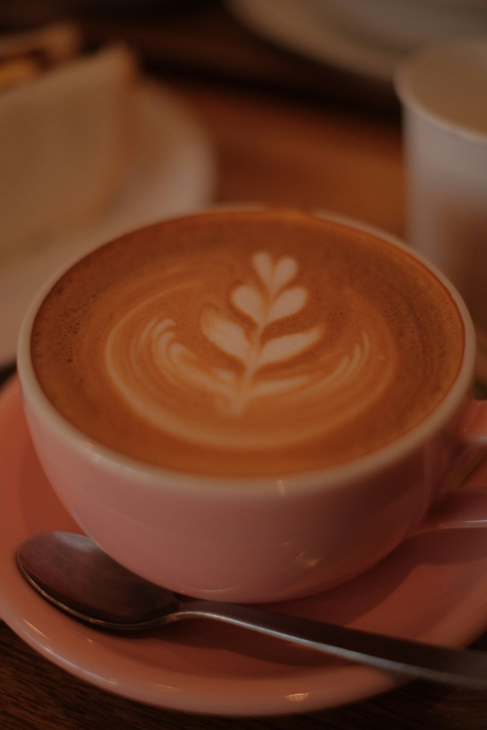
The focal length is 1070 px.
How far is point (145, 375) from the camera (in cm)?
23.5
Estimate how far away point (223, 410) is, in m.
0.23
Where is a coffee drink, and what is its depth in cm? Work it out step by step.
Pixel: (247, 344)
Edge pixels: (31, 347), (460, 338)
Size in pixels = sqrt((460 - 31)**2 + (347 - 338)**2) = 429 px
True size ~ 9.7 cm
Distance = focal length * true size / size in pixels = 1070 * 9.7 / 429 = 24.2 cm
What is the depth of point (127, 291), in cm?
25.6
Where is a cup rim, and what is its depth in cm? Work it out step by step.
Pixel: (254, 482)
Edge pixels: (49, 427), (469, 383)
Size in pixels = sqrt((469 - 49)**2 + (427 - 383)**2) = 422 px
True size ~ 8.4 cm
Distance = focal length * true size / size in pixels = 1070 * 8.4 / 422 = 21.3 cm
